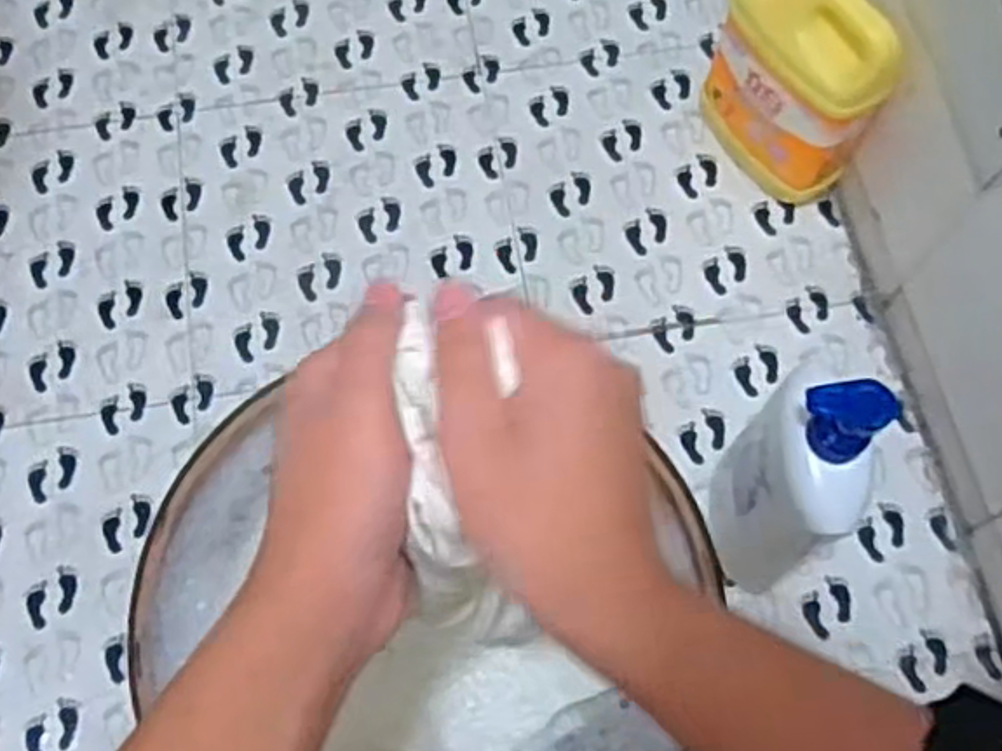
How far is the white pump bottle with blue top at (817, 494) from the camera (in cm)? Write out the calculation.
Opposite edges: (832, 380), (759, 593)
Physical size ~ 15.9 cm
Size in the image = sqrt((832 - 759)**2 + (593 - 380)**2) = 225 px
Focal length ~ 1090 px
Distance = focal length * physical size / size in the image = 1090 * 15.9 / 225 = 77.0 cm
